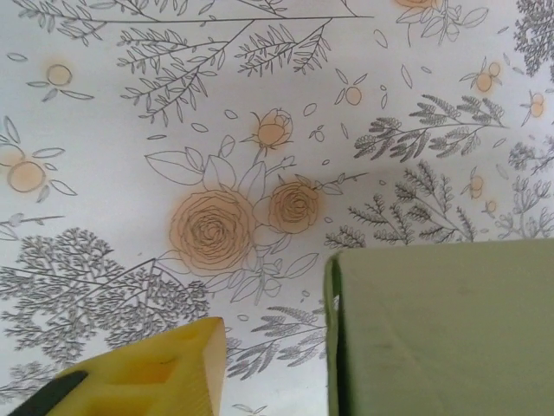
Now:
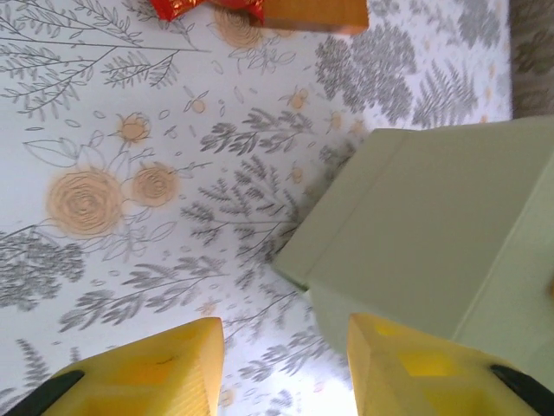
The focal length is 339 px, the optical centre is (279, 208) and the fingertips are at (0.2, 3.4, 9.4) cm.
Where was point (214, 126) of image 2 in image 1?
[372, 123]
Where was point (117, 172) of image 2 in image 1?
[250, 189]
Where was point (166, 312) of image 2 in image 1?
[301, 366]
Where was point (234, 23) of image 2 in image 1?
out of view
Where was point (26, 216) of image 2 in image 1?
[147, 247]
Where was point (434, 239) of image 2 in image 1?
out of view
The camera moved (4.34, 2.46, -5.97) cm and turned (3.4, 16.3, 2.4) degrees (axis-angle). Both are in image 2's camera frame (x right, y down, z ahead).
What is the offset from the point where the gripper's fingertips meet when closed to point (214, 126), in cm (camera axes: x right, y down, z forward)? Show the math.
Same point in image 1: (372, 123)
Lens distortion: small
Without the rotation = (372, 123) rotated by (-3.4, -16.3, -2.4) degrees = (270, 145)
Disparity in x = 270 - 214 = 56 px
Pixels from centre = 270 - 279 = -9 px
Depth = (focal length * move right - pixels from centre * move ahead) / disparity = (339 * 4.34 - (-9) * (-5.97)) / 56 = (1471.26 - 53.73) / 56 = 1417.53 / 56 = 25.3 cm
Right of the camera = (x - centre x) * depth / focal length = (214 - 279) * 25.3 / 339 = -4.9 cm
Down from the camera = (y - centre y) * depth / focal length = (126 - 208) * 25.3 / 339 = -6.1 cm
From the fingertips = (right, down, depth) - fingertips = (-4.9, -6.1, 25.3) - (0.2, 3.4, 9.4) = (-5.1, -9.5, 15.9) cm
Between the fingers? no
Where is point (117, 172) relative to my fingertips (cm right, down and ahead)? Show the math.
Same point in image 1: (250, 189)
Lens distortion: small
Without the rotation = (250, 189) rotated by (-3.4, -16.3, -2.4) degrees = (147, 212)
Disparity in y = 212 - 172 = 40 px
Pixels from centre = 212 - 208 = 4 px
Depth = (focal length * move down - pixels from centre * move ahead) / disparity = (339 * 2.46 - 4 * (-5.97)) / 40 = (833.94 - (-23.88)) / 40 = 857.82 / 40 = 21.4 cm
Right of the camera: about -10.4 cm
Down from the camera: about -2.3 cm
From the fingertips = (right, down, depth) - fingertips = (-10.4, -2.3, 21.4) - (0.2, 3.4, 9.4) = (-10.6, -5.7, 12.0) cm
Between the fingers? no
